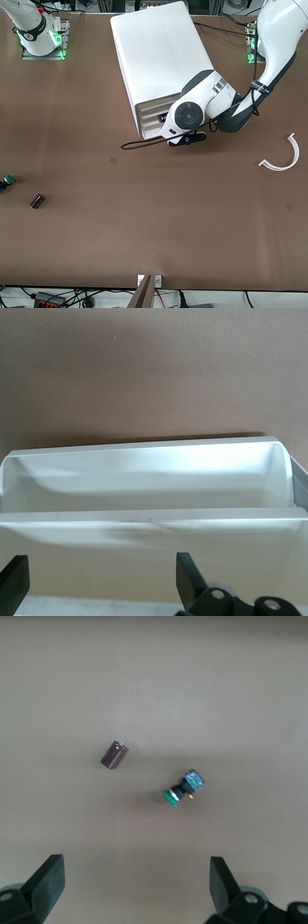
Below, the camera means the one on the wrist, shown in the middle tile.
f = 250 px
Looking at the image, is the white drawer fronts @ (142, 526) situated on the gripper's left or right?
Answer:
right
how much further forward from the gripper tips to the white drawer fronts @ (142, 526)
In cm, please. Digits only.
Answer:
1.5
